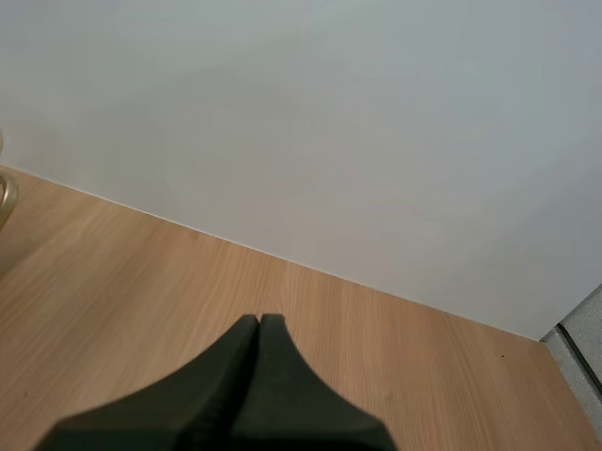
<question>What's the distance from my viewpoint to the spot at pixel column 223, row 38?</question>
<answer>~361 mm</answer>
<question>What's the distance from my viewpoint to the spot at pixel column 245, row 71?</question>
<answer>~377 mm</answer>
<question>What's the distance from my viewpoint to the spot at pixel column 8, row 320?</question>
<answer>~323 mm</answer>
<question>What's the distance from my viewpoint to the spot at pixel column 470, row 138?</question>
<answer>~390 mm</answer>
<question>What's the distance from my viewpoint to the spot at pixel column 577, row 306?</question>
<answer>~510 mm</answer>
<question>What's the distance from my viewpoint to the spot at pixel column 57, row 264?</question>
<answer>~386 mm</answer>
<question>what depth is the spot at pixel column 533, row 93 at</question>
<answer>~359 mm</answer>
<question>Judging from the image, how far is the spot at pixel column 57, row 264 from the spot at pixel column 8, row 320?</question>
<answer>~77 mm</answer>
